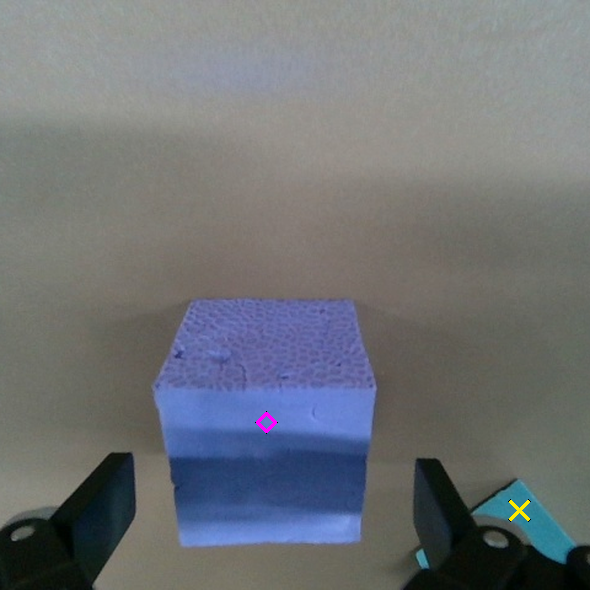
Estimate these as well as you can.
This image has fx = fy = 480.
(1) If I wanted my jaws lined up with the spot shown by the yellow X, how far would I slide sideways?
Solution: Best guess: 11.1 centimeters to the right.
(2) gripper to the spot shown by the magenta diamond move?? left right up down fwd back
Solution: The spot shown by the magenta diamond is 0.0 centimeters to the left, 3.2 centimeters up and 3.1 centimeters back.
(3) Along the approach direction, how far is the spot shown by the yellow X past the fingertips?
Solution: 5.5 centimeters in the pointing direction.
